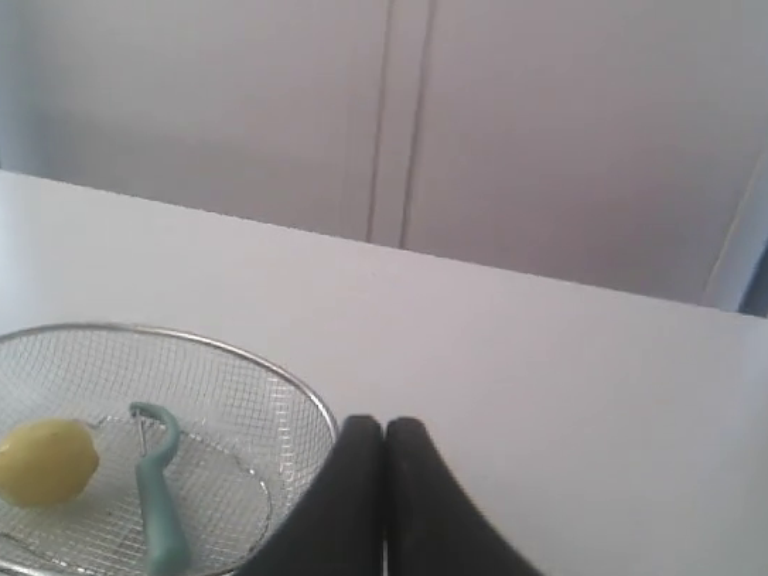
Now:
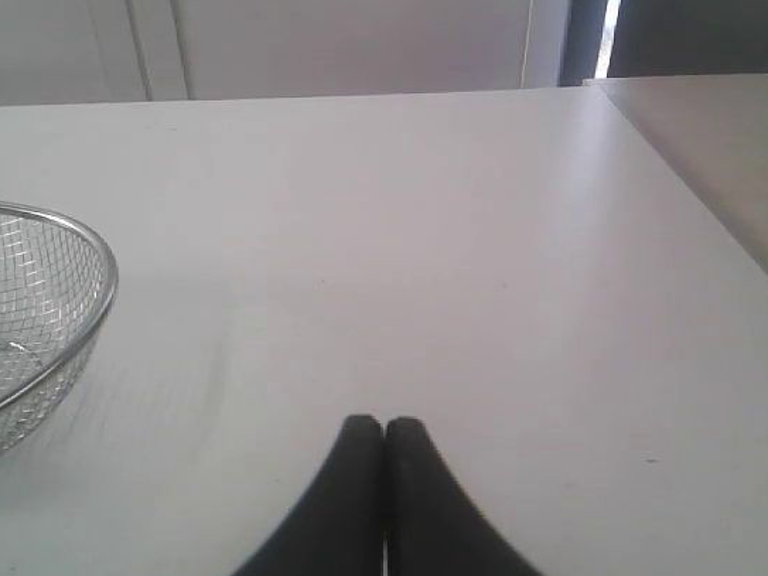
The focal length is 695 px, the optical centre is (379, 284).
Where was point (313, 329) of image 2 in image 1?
hidden
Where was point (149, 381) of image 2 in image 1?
hidden
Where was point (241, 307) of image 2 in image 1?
hidden
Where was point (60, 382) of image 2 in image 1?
hidden
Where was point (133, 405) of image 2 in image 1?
hidden
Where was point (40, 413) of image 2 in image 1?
hidden
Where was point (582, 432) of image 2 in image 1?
out of view
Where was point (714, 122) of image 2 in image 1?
out of view
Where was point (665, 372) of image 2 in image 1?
out of view
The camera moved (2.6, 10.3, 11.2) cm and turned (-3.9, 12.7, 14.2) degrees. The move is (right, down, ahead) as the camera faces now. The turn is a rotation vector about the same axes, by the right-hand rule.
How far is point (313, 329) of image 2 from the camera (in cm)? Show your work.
Match in image 1: hidden, so can't triangulate
Depth by eye ≈ 40.7 cm
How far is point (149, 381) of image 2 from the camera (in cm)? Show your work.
Match in image 1: hidden, so can't triangulate
Depth by eye ≈ 37.4 cm
